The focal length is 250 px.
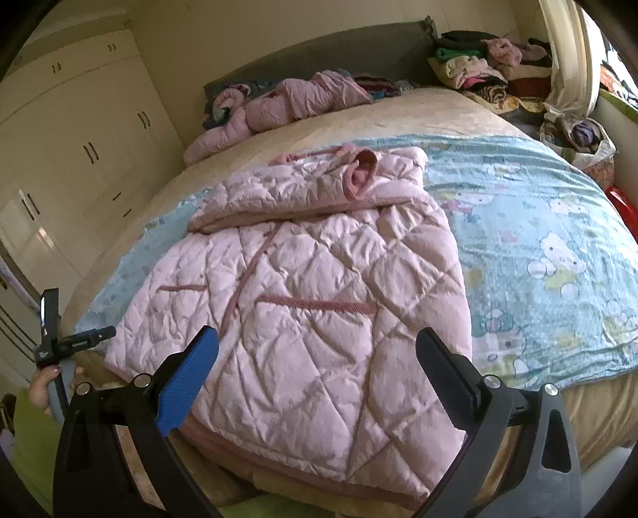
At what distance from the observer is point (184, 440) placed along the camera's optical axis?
0.229 metres

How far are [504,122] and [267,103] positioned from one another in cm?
133.6

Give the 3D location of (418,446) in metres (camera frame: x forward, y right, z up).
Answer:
(0.126, 0.071, -0.130)

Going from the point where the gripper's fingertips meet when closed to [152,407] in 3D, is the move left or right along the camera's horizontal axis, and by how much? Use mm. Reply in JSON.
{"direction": "left", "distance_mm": 56}

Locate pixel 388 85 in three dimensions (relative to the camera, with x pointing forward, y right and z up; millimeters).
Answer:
(1201, 447, 1111)

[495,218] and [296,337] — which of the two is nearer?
[296,337]

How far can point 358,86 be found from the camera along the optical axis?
1.088 m

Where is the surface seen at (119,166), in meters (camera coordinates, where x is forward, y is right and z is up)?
(1.657, -1.931, 0.935)

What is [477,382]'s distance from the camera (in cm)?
6.2

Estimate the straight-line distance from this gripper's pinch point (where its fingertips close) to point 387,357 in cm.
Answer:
9.6

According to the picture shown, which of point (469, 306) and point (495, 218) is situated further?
point (495, 218)

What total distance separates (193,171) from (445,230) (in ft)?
4.808

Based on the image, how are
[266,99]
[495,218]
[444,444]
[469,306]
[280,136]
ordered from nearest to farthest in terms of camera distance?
[444,444], [469,306], [495,218], [280,136], [266,99]

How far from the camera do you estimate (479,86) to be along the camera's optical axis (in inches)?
38.16

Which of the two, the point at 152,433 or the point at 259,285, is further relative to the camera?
the point at 259,285

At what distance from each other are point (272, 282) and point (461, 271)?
221 mm

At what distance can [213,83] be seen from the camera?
1.760 meters

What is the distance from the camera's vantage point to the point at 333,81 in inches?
44.13

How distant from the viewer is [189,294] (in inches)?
13.05

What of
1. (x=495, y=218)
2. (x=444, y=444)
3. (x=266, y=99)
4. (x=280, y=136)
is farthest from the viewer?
(x=266, y=99)

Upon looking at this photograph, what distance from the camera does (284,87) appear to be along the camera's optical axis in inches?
47.96

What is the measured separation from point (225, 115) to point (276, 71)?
68.2 centimetres

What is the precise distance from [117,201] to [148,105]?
4.070 ft

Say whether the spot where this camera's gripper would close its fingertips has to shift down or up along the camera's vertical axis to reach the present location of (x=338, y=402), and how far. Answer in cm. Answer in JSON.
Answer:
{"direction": "down", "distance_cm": 7.8}

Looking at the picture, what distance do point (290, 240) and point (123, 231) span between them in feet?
3.941

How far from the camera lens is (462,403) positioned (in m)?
0.061

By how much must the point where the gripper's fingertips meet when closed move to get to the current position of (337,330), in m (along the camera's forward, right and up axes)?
(0.095, 0.018, -0.027)
